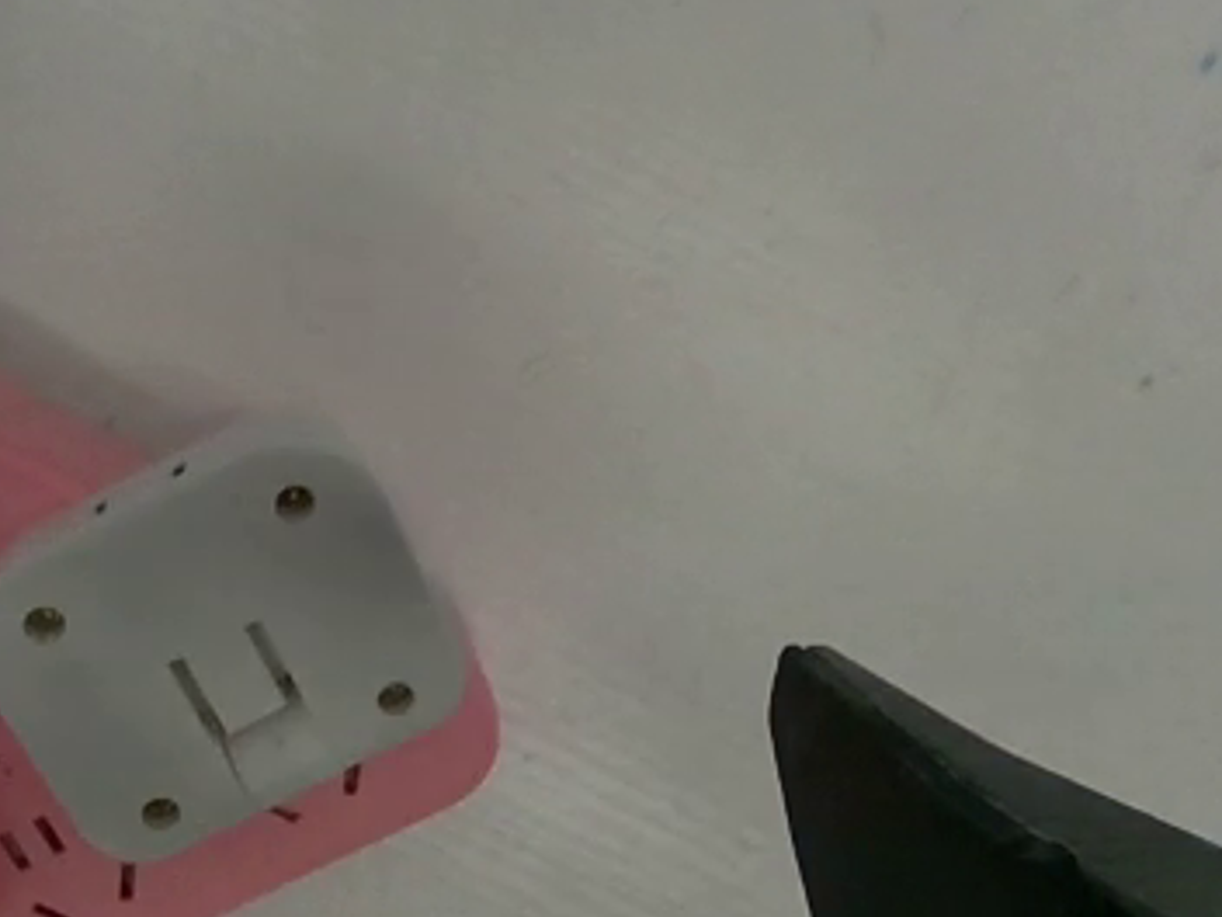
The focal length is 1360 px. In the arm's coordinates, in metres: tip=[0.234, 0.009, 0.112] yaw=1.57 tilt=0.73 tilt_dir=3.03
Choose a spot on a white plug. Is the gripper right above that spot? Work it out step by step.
White plug: pixel (227, 630)
Going straight down, the gripper lands at: (360, 572)
Gap right in the image ≈ -0.020 m
Gap up in the image ≈ -0.008 m
Image right, in the arm's axes = (cos(yaw), sin(yaw)) = (cos(1.57), sin(1.57)) = (0.001, 1.000)
Image up, in the arm's axes = (-sin(yaw), cos(yaw)) = (-1.000, 0.001)
Move = gap right × image right + gap up × image up = -0.020 × (0.001, 1.000) + (-0.008) × (-1.000, 0.001) = (0.008, -0.020) m
New position = tip + move = (0.234, 0.009) + (0.008, -0.020) = (0.242, -0.011) m
Distance to move = √(0.008² + (-0.020)²) = 0.022 m
Lined up (within 0.02 m)? 0.022 ≥ 0.02, so no
